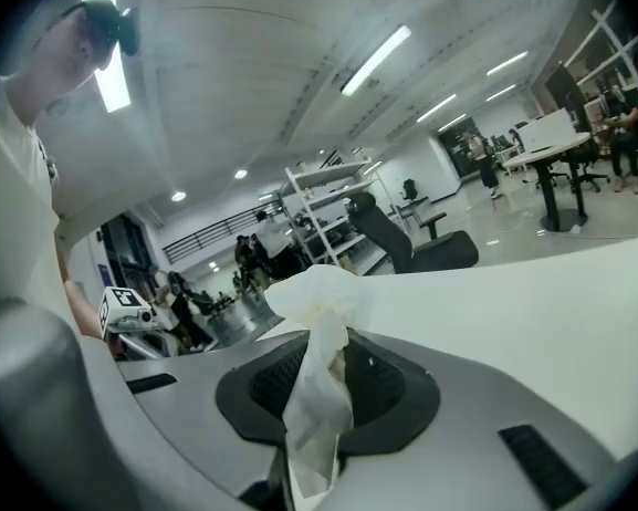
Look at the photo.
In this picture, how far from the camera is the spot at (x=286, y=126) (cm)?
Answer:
approx. 251.0 centimeters
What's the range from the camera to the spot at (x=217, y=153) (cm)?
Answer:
approx. 236.0 centimeters
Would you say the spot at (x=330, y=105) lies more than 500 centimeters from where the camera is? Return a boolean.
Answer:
false
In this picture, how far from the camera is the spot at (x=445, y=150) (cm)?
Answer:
approx. 488.3 centimeters
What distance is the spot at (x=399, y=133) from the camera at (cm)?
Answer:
approx. 408.5 centimeters
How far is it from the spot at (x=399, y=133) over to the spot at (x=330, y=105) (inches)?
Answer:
approx. 122.2 inches
